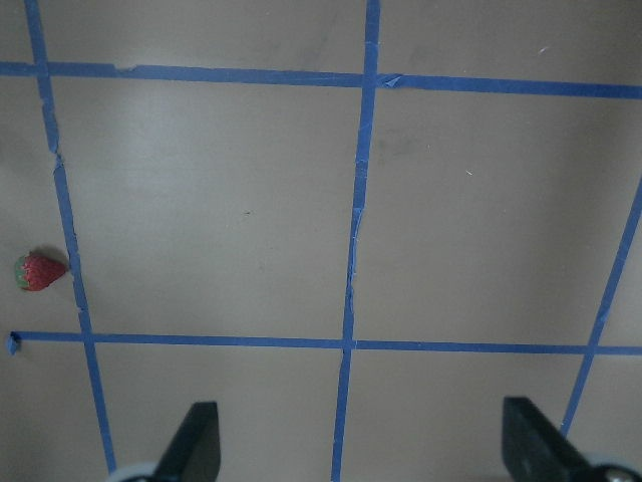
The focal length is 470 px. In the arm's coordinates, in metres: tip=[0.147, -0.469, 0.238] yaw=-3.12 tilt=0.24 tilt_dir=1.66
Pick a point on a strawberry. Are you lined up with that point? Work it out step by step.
Strawberry: at (36, 271)
Going straight down, the gripper lands at: (333, 215)
Offset right in the picture ≈ -0.244 m
Offset up in the picture ≈ -0.034 m
Picture right, in the arm's axes = (cos(yaw), sin(yaw)) = (cos(-3.12), sin(-3.12)) = (-1.000, -0.022)
Picture up, in the arm's axes = (-sin(yaw), cos(yaw)) = (0.022, -1.000)
Move = offset right × picture right + offset up × picture up = -0.244 × (-1.000, -0.022) + (-0.034) × (0.022, -1.000) = (0.243, 0.039) m
New position = tip + move = (0.147, -0.469) + (0.243, 0.039) = (0.390, -0.430) m
Length of the move = √(0.243² + 0.039²) = 0.246 m
Lined up (within 0.02 m)? 0.246 ≥ 0.02, so no
